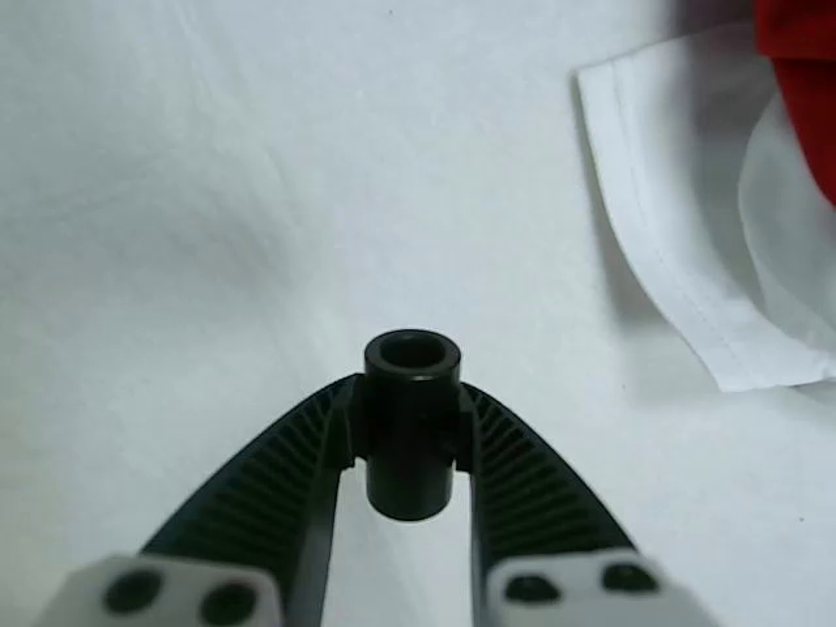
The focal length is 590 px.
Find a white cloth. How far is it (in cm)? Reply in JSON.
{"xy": [692, 235], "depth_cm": 18.6}
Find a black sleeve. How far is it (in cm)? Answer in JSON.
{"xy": [412, 446], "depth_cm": 12.8}
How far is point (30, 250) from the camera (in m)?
0.201
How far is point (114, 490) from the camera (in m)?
0.231
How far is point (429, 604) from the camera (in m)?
0.242
